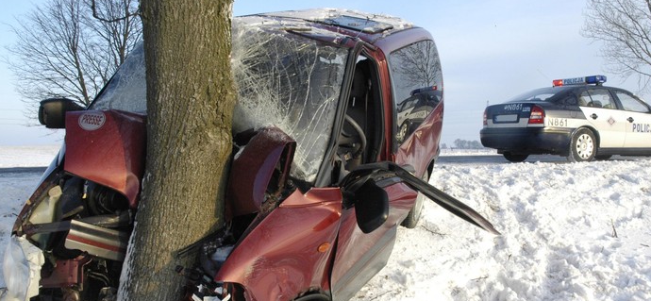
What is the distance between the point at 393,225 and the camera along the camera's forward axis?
3.83 metres

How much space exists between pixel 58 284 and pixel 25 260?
0.72 ft

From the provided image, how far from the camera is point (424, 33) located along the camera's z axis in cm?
559

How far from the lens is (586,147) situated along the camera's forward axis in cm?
1008

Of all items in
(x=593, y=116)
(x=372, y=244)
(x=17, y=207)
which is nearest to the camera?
(x=372, y=244)

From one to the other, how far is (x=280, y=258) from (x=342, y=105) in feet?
3.73

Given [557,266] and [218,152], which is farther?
[557,266]

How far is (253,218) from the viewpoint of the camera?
277cm

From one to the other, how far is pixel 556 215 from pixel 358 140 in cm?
327

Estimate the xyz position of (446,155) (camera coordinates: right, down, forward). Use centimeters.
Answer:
(342, 13, 1531)

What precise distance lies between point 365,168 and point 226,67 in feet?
3.03

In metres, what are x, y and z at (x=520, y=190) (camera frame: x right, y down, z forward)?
(2.45, 0.50, 6.83)

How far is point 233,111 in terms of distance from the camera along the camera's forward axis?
3100 millimetres

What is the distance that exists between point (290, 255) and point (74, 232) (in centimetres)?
100

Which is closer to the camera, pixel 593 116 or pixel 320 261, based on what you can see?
pixel 320 261

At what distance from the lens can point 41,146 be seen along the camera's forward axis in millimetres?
20625

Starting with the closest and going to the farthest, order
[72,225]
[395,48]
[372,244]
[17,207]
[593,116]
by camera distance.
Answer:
[72,225]
[372,244]
[395,48]
[17,207]
[593,116]

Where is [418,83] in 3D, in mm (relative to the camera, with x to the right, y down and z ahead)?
(849, -612, 4958)

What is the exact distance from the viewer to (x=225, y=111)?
9.42 ft

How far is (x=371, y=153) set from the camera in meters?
3.91

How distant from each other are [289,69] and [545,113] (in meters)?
7.33

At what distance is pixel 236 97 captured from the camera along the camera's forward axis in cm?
308

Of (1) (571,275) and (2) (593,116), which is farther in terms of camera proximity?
(2) (593,116)
